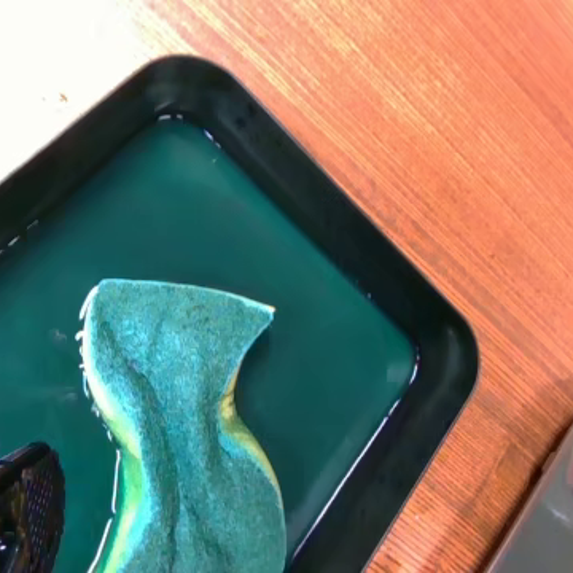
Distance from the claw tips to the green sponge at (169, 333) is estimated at 10.7 cm.
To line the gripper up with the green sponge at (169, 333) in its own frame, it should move 5.4 cm to the left and 2.4 cm down.
